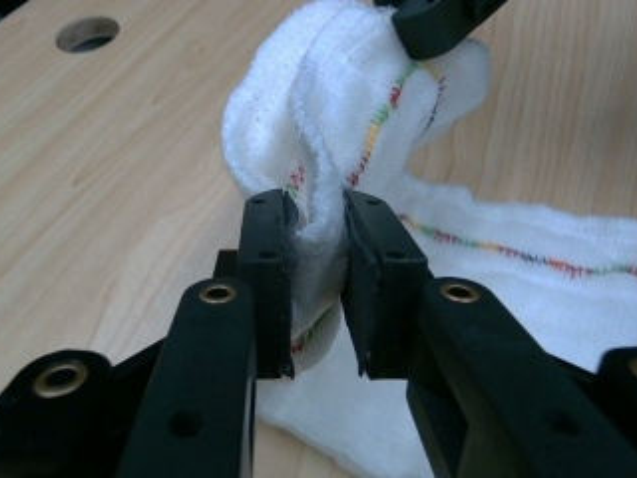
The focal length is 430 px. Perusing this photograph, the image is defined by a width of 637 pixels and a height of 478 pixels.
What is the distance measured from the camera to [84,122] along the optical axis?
0.265 metres

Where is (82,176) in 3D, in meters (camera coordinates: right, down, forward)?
(-0.137, -0.036, 0.240)

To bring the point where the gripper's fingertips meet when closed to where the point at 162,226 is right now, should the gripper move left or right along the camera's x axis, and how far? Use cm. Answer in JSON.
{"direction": "left", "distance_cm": 7.8}

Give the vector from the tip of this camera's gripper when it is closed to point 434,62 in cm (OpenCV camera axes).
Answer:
(4.4, -5.6, 4.3)

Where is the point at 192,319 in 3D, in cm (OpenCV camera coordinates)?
(-2.0, 1.3, 6.6)

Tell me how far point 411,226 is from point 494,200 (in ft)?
0.164

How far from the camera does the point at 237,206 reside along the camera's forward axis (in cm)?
22.8

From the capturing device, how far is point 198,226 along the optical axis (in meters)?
0.221

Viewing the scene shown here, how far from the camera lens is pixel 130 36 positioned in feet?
1.044

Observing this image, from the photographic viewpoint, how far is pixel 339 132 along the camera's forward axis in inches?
4.52

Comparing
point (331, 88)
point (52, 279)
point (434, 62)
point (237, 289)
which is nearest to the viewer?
point (237, 289)

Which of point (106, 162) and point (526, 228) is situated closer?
point (526, 228)

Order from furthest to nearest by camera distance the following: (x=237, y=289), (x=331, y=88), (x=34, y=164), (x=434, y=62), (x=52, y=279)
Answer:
(x=34, y=164), (x=52, y=279), (x=434, y=62), (x=331, y=88), (x=237, y=289)

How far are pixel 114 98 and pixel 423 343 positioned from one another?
0.277 metres

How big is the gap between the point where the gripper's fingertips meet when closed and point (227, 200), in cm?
13.2

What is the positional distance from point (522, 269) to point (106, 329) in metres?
0.193

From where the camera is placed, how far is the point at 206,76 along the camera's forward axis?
29.0 cm

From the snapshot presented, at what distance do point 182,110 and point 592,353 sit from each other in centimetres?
25.3

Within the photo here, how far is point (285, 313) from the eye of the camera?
0.079 meters

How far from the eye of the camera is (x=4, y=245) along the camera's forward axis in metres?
0.213

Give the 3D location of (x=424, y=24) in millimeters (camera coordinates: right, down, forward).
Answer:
(29, -60, 123)

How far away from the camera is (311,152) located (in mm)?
105

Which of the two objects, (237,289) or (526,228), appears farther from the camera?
(526,228)

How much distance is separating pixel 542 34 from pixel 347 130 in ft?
0.887

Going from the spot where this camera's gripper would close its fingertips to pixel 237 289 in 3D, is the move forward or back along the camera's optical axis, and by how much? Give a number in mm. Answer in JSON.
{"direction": "back", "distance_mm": 35}

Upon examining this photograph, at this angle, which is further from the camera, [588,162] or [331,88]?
[588,162]

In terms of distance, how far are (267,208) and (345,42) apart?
0.061m
